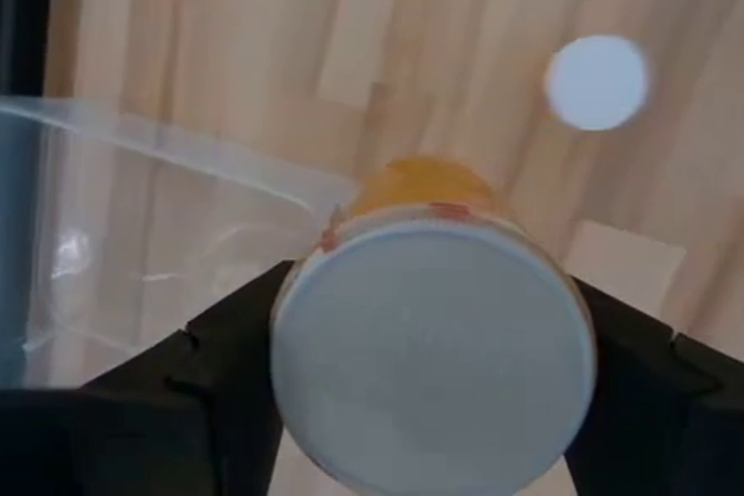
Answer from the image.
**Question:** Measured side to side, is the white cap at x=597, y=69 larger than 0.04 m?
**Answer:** nope

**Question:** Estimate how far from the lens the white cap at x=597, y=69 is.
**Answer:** Roughly 0.144 m.

